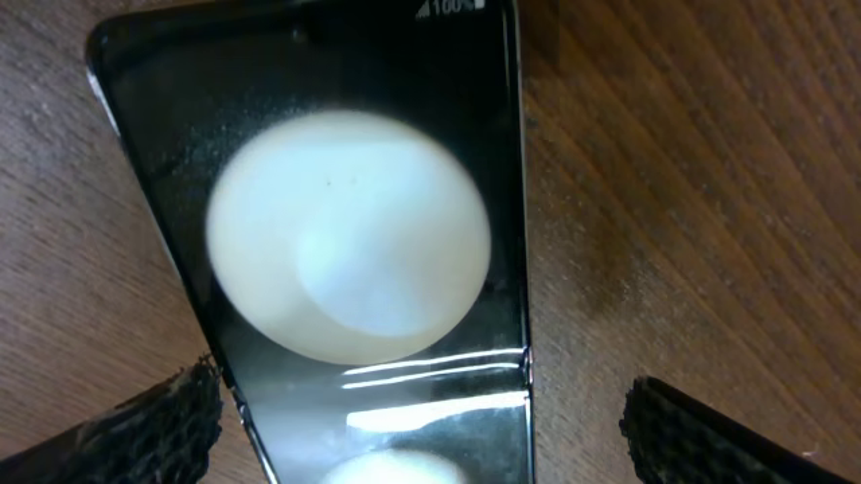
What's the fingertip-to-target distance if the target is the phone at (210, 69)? roughly 7.7 centimetres
